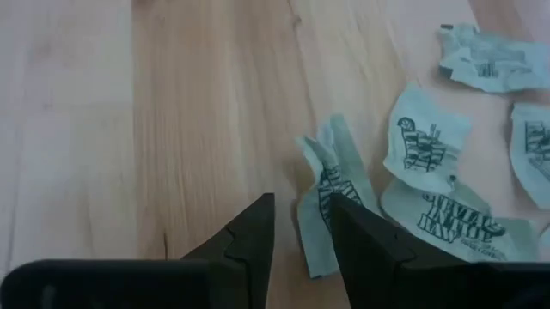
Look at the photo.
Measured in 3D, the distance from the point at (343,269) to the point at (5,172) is 0.132 m.
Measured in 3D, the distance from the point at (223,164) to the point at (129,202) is 0.039 m.
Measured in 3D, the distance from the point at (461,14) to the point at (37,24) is 0.213 m.
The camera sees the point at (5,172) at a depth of 0.108 m.
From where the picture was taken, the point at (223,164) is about 0.117 m away.
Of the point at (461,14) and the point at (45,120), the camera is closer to the point at (45,120).
